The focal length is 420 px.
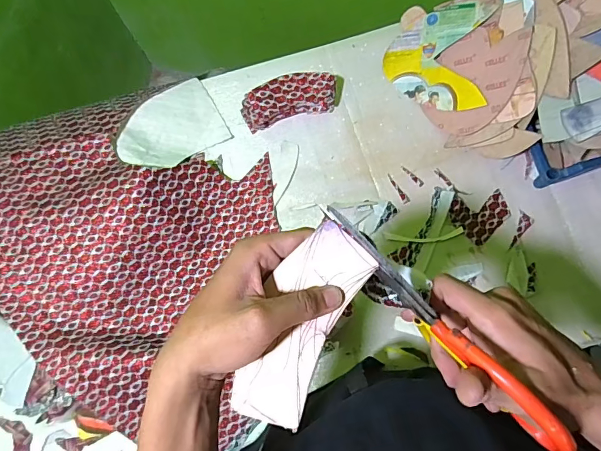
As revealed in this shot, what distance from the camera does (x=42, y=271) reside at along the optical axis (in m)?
0.600

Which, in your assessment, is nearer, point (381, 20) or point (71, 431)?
point (71, 431)

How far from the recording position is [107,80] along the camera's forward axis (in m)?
1.287

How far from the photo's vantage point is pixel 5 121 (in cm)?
101.3

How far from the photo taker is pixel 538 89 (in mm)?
602

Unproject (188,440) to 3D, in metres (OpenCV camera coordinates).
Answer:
(-0.073, 0.141, 0.274)

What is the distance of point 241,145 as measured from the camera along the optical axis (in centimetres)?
71.2

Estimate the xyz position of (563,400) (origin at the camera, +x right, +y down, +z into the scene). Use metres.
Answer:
(0.159, 0.106, 0.252)

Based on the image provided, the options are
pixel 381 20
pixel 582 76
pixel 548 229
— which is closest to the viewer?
pixel 582 76

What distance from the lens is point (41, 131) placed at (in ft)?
2.234

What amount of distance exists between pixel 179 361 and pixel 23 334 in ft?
1.462

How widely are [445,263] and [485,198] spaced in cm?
12.5

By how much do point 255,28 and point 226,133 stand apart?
637 millimetres

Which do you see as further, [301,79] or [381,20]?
[381,20]

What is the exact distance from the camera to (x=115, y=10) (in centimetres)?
126.5

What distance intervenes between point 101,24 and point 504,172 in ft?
3.809

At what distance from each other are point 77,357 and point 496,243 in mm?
635

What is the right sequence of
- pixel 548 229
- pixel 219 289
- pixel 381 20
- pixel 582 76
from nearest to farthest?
pixel 219 289, pixel 582 76, pixel 548 229, pixel 381 20

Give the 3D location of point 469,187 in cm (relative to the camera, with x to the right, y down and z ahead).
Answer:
(27.4, -6.1, 67.6)

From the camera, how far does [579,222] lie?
2.195ft

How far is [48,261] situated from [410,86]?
0.628 metres

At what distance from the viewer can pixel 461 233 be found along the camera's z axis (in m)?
0.662

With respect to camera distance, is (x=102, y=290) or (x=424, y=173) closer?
(x=102, y=290)
